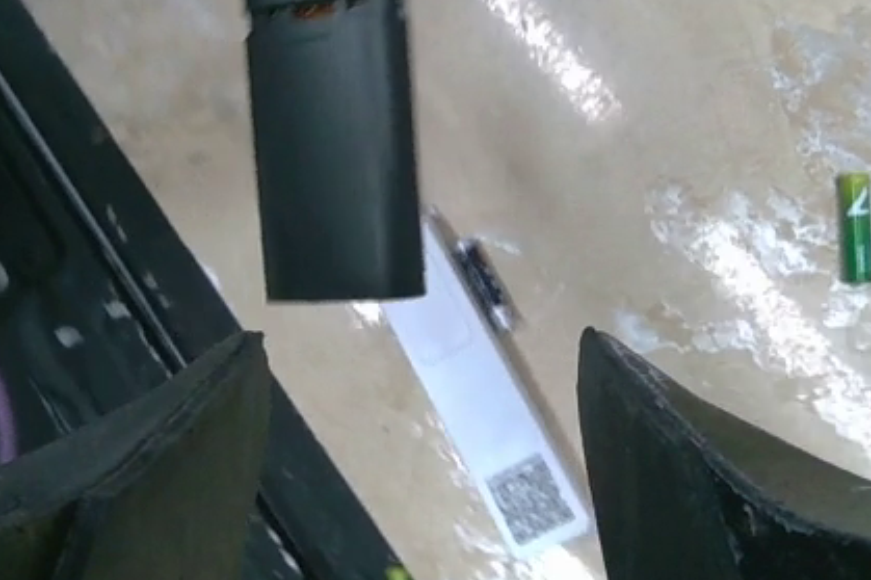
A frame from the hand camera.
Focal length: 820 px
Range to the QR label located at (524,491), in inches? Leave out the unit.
12.7
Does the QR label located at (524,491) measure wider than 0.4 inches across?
yes
